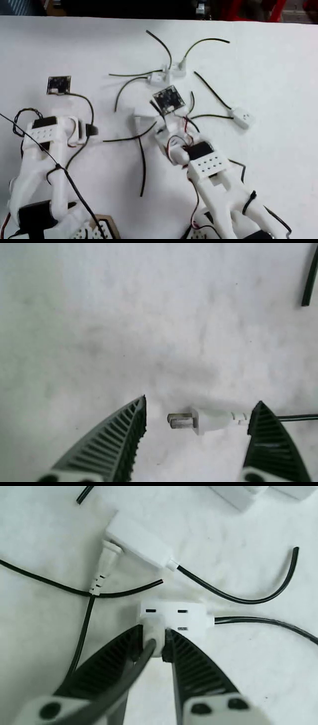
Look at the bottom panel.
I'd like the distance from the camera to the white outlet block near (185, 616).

148 mm.

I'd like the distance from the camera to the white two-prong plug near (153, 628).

124 mm.

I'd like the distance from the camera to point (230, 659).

168 mm.

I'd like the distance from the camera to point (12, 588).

168 mm.

